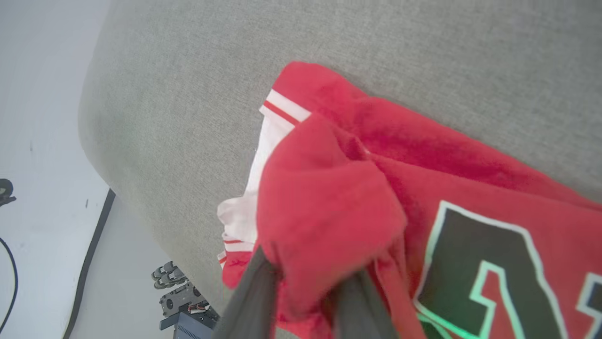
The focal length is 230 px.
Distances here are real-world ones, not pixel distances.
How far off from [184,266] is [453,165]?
0.251 metres

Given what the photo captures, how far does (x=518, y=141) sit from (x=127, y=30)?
16.90 inches

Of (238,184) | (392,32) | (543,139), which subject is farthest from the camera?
(238,184)

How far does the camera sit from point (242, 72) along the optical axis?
198mm

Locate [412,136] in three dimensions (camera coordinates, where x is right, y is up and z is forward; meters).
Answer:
(0.060, 0.017, 0.124)

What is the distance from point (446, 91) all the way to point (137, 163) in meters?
0.315

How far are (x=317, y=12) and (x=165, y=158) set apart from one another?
0.201 m

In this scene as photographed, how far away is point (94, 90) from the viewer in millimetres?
335

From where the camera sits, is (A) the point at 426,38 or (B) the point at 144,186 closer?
(A) the point at 426,38

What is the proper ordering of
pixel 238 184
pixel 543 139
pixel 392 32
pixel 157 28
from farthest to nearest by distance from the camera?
pixel 157 28
pixel 238 184
pixel 392 32
pixel 543 139

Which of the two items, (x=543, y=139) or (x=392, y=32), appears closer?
(x=543, y=139)

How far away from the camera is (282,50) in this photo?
18.2 centimetres

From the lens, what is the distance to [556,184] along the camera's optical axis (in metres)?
0.101

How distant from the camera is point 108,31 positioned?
1.096 ft

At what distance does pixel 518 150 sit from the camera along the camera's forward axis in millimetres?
115

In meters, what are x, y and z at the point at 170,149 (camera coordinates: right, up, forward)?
(-0.133, 0.019, 0.238)

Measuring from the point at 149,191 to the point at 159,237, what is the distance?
0.173 ft

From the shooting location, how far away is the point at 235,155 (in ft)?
0.640

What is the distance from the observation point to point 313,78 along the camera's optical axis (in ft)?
0.452

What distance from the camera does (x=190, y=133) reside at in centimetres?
22.3

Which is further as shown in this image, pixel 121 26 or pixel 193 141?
pixel 121 26

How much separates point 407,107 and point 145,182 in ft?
0.922

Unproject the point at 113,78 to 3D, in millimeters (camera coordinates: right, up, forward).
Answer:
(-251, 120, 305)
